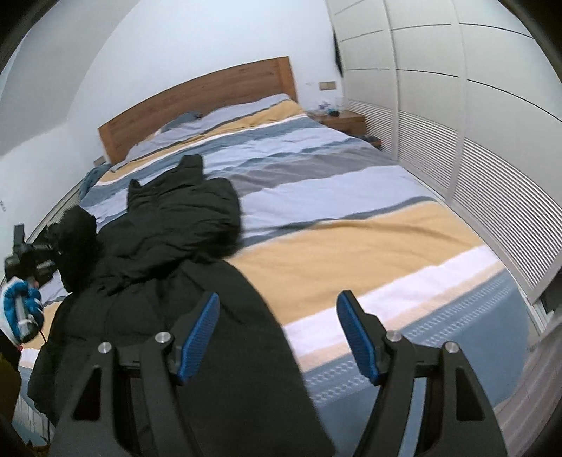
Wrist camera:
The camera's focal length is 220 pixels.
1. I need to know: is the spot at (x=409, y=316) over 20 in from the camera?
No
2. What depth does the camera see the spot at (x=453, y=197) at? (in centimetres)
Approximately 87.1 cm
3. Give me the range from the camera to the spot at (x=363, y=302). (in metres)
Approximately 0.267 m
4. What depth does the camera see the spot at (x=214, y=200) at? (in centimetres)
Approximately 39.8 cm
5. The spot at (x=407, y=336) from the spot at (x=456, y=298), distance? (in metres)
Approximately 0.104 m
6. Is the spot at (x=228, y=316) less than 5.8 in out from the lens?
No
